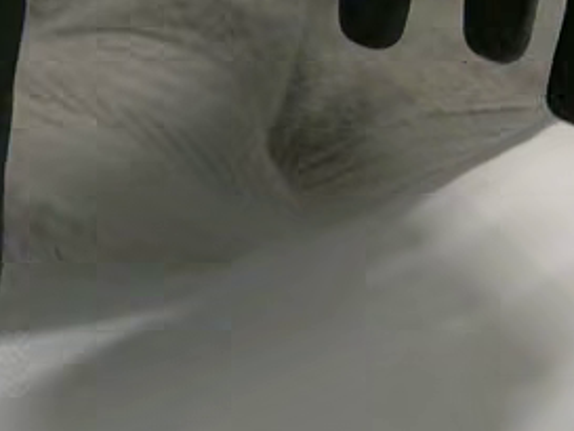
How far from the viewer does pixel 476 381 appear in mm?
193

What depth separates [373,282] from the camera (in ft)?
0.679

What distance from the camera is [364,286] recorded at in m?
0.206

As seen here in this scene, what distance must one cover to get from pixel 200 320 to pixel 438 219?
8.3cm

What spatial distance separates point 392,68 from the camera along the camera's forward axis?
27.8cm

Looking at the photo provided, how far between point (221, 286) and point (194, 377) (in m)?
0.028

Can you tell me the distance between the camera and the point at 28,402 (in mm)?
158

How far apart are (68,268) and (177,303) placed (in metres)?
0.025

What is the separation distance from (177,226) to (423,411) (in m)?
0.073

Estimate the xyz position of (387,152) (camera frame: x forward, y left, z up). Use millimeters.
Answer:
(251, -31, 19)

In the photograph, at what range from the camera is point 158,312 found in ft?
0.601

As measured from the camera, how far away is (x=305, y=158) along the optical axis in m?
0.238

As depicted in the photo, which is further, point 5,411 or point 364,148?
point 364,148

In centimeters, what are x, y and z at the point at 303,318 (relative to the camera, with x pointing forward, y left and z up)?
(19.2, -0.4, -2.4)

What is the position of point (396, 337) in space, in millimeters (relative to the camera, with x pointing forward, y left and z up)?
(196, -26, -29)

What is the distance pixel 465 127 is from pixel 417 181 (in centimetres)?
4.1

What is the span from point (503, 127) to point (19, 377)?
18.3 centimetres

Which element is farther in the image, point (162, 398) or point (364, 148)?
point (364, 148)

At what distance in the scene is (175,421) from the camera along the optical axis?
0.164 metres

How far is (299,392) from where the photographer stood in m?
0.177
